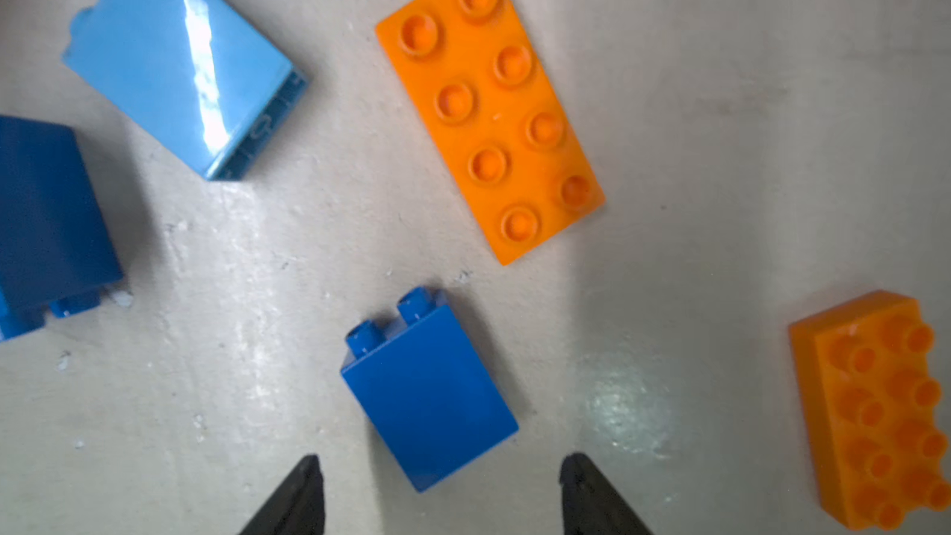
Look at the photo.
vertical end effector jog to the orange brick at <456, 41> in wrist frame ... 8.6 cm up.
Image-frame vertical shift to point the jaws at the dark blue lego brick at <416, 375> ... Up.
the orange brick at <456, 41> lateral offset from the fingertips ... 0.2 cm right.
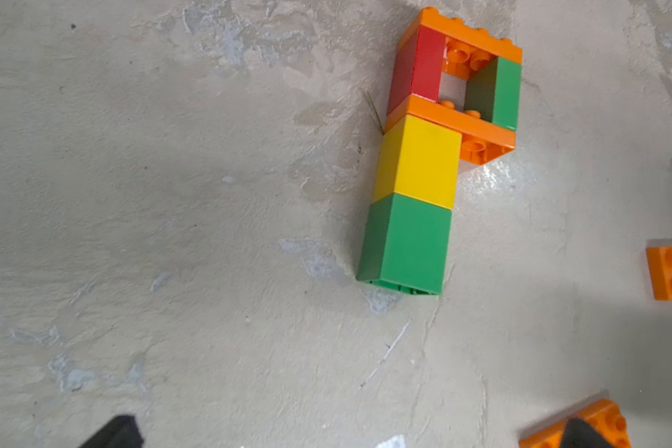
vertical end effector jog to the yellow brick at <418, 161> in wrist frame ... 0.8 cm up.
the yellow brick at <418, 161> lateral offset from the fingertips ... 3.2 cm right.
